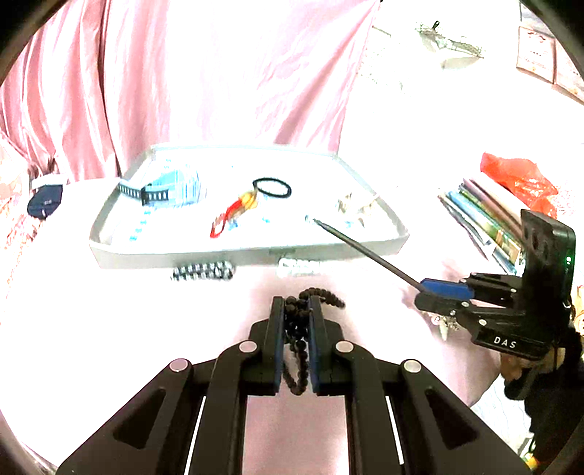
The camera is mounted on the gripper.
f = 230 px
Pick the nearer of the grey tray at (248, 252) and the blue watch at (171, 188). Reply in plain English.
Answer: The closer one is the grey tray.
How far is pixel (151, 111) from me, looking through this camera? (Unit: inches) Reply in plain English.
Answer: 22.5 inches from the camera.
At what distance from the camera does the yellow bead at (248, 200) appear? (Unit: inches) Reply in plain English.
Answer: I'd estimate 10.2 inches.
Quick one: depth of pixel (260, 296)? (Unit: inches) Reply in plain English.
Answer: I'd say 7.3 inches.
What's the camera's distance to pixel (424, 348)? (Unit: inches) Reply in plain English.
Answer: Pixel (424, 348) sits about 6.8 inches away.
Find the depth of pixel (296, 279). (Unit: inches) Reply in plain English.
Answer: It's about 8.2 inches away.
